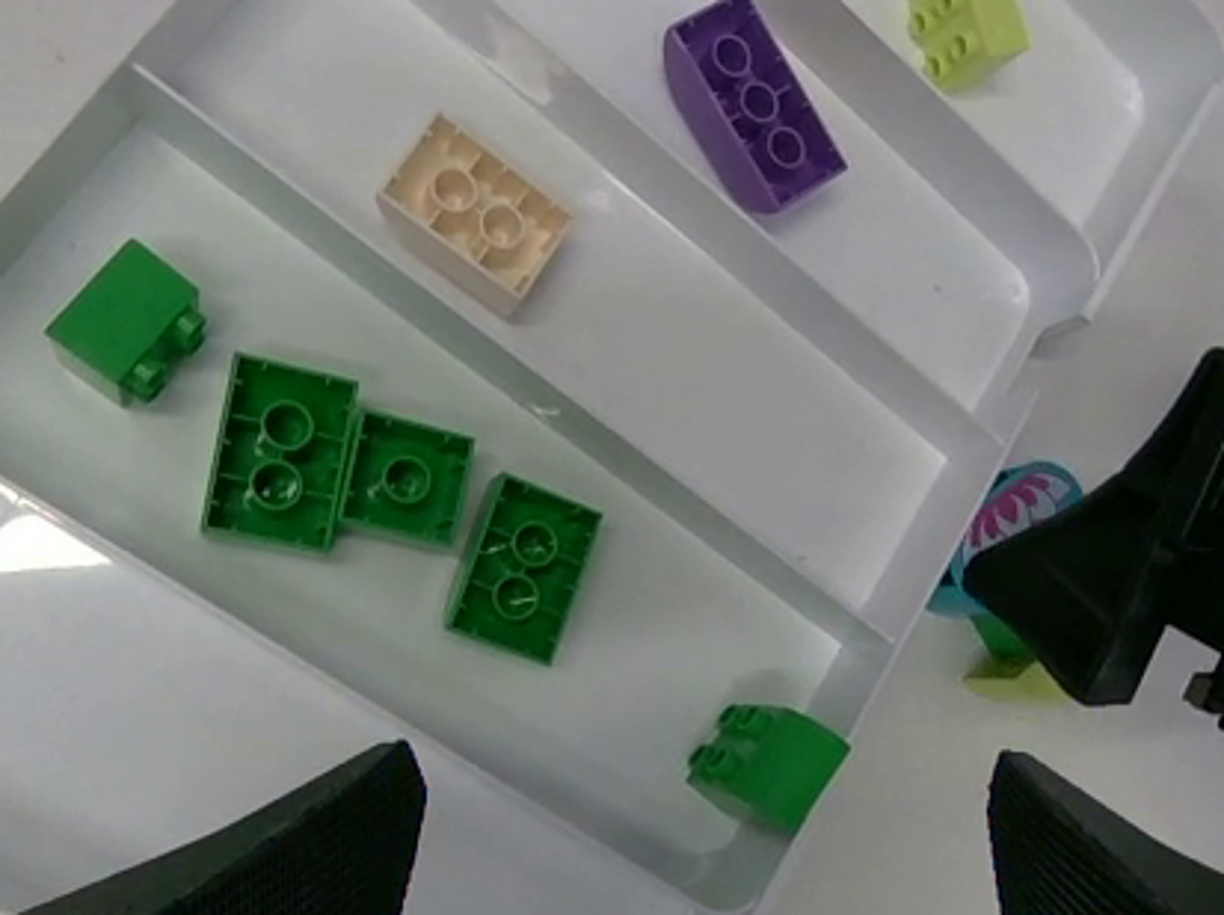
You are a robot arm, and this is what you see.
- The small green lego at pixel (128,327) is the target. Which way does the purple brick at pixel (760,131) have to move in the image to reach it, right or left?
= left
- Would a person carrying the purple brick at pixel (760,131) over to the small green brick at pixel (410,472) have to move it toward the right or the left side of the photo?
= left
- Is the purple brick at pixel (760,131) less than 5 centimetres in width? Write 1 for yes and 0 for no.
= 1
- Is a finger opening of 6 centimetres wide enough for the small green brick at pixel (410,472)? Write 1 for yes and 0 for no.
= 1
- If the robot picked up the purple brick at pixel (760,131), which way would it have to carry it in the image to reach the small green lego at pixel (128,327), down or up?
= down
